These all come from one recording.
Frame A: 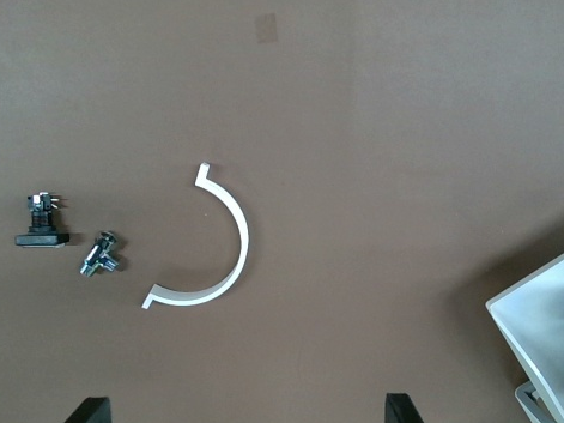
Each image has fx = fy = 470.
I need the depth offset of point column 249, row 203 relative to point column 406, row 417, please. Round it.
Point column 249, row 203 is 44 cm farther back.
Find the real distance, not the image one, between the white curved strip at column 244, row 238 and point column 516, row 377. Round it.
My estimate is 42 cm.
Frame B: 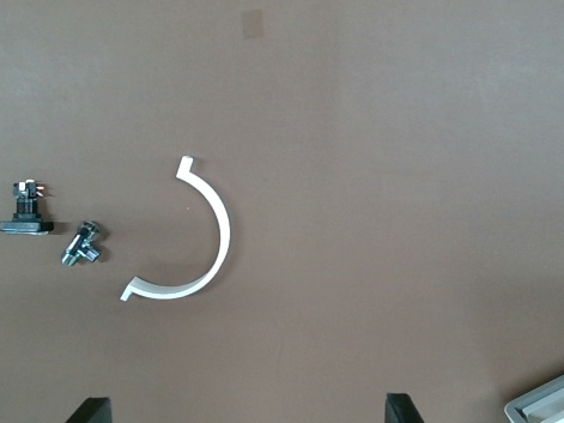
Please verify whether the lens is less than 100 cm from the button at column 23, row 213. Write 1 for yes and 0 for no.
1
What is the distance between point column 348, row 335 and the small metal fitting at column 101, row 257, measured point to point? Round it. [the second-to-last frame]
That's roughly 33 cm.
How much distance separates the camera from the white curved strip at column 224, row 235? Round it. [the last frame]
Maybe 56 cm.
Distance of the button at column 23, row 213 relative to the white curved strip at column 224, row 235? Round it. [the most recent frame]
Just about 25 cm.
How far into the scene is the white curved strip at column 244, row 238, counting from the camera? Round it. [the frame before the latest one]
Roughly 56 cm.
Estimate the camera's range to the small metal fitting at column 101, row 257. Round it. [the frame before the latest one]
About 56 cm.
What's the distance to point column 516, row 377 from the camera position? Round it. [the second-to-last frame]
62 cm or so.
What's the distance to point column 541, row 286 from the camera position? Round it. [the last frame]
It's about 56 cm away.
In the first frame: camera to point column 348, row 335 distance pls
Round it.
About 60 cm from the camera.
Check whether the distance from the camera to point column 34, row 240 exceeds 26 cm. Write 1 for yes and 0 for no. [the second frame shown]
1
